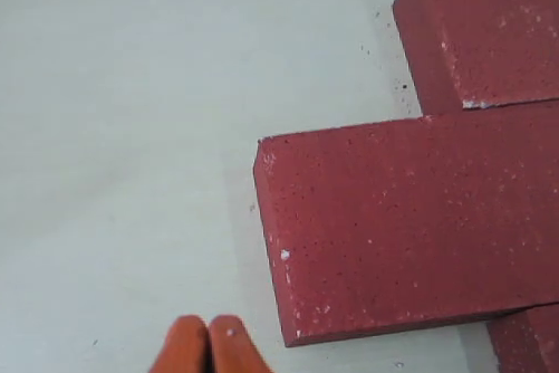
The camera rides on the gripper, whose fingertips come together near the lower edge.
Which way must you shift to be aligned with the red brick located at (523, 337): left or right?
right

From the tips of the fingers, how far forward along the approach axis is the red brick located at (523, 337)? Spell it out.
sixteen centimetres

